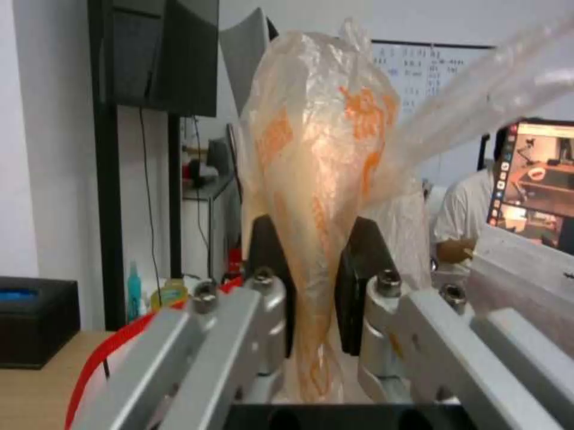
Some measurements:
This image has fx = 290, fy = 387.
Depth estimate for the point at (488, 268), please.
(a) 24.6 cm
(b) 11.2 cm
Answer: a
Estimate depth: the point at (121, 304).
(a) 277.9 cm
(b) 86.4 cm
(c) 154.9 cm
Answer: b
Estimate the distance between the camera and the point at (98, 95).
(a) 70.9 cm
(b) 34.3 cm
Answer: a
Tell me if the point at (161, 157) is nearer to the camera than 70 cm.
(a) No
(b) Yes
Answer: a
I'm trying to figure out if the point at (204, 93) or the point at (219, 212) is closer to the camera. Which?
(a) the point at (204, 93)
(b) the point at (219, 212)
Answer: a
If I'm looking through this camera, how far away is the point at (512, 197)?
(a) 289.8 cm
(b) 67.0 cm
(c) 177.9 cm
(d) 109.2 cm
Answer: d
